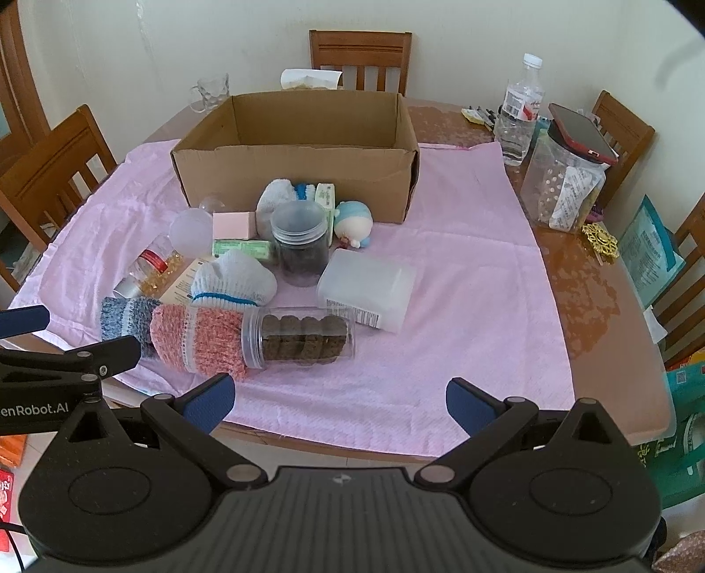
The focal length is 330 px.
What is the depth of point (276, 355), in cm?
25.4
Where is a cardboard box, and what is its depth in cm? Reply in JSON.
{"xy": [348, 140], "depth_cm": 51.2}
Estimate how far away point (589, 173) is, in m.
0.32
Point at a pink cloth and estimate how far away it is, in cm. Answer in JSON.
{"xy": [480, 317], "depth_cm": 31.2}
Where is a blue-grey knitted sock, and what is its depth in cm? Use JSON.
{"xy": [123, 317], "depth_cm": 25.9}
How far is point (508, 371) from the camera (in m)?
0.28
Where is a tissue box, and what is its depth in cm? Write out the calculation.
Pixel: (228, 225)
Edges: (233, 212), (234, 239)
Span in the image = √((234 - 233)² + (239 - 212)²) = 27 px
True span ≈ 2.7 cm
Depth = focal length × true span / span in the image = 330 × 2.7 / 27 = 33.0 cm
